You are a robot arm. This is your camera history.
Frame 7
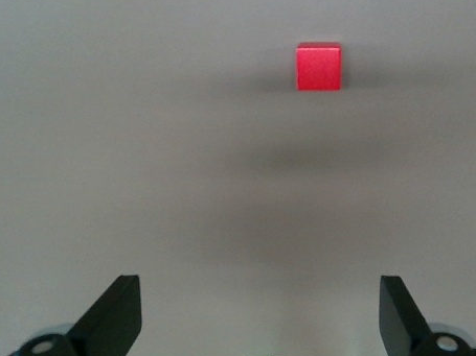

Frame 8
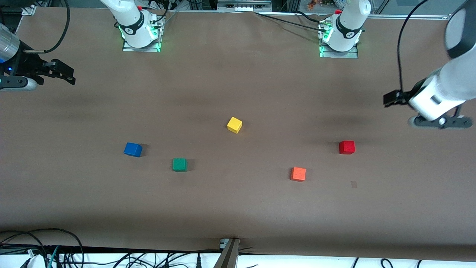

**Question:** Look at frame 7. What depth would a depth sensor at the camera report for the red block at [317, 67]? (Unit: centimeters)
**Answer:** Approximately 45.3 cm.

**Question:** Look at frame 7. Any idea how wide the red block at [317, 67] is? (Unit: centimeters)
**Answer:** Approximately 5.2 cm.

